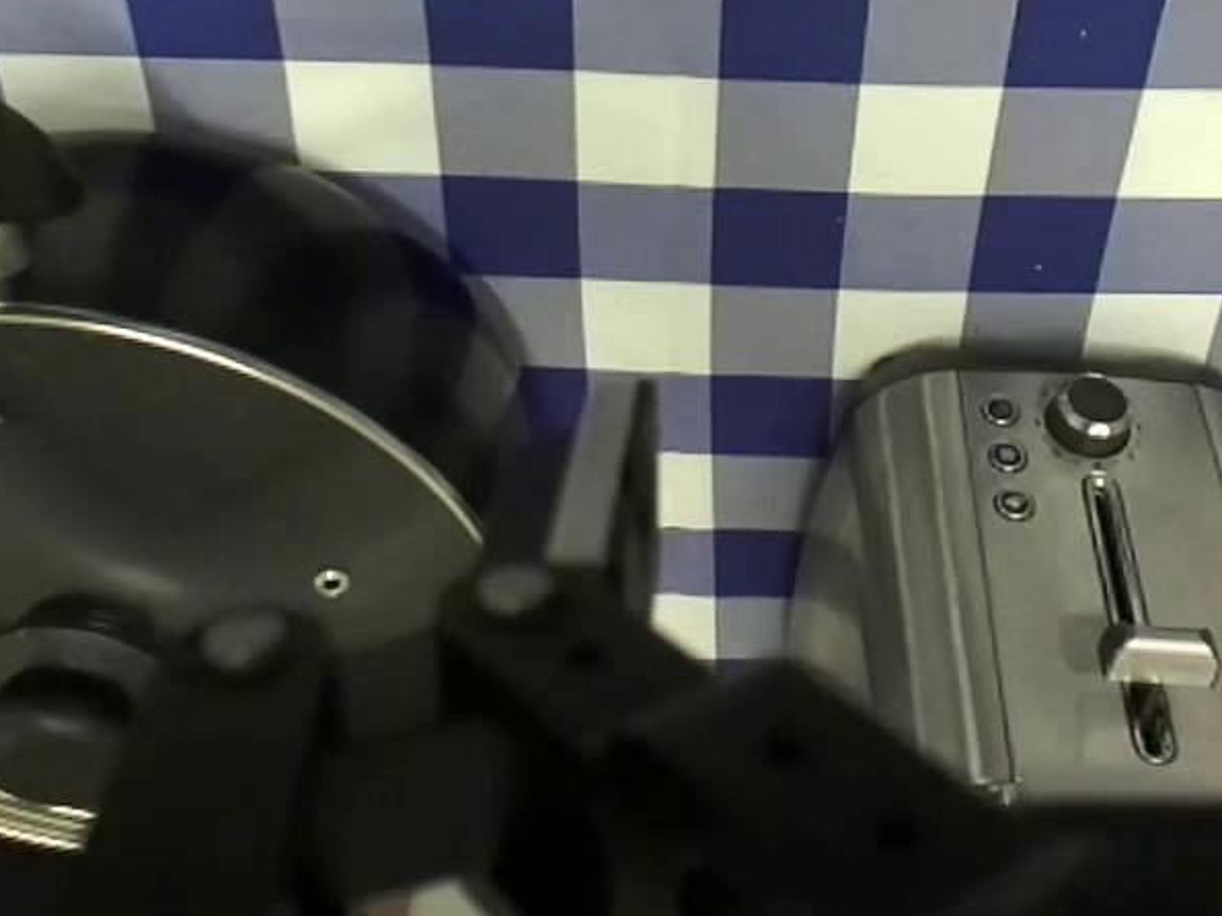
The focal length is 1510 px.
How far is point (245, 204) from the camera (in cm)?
44.8
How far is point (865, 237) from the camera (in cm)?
50.2
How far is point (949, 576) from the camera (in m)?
0.452
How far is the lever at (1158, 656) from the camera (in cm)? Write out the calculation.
Physical size: about 3.1 cm
Opposite edges: (1099, 652), (1215, 660)
Size in the image = sqrt((1215 - 1099)^2 + (660 - 652)^2) = 116 px
Depth = focal length * physical size / size in the image = 1510 * 3.1 / 116 = 40.4 cm
